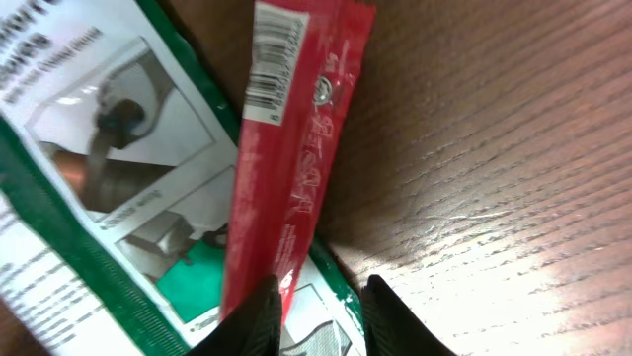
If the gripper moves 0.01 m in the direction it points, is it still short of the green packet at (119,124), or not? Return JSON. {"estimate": true}
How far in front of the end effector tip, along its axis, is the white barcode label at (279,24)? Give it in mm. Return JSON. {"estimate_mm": 17}
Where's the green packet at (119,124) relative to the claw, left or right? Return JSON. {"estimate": "left"}
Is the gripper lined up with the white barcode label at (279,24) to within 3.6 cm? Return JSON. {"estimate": false}
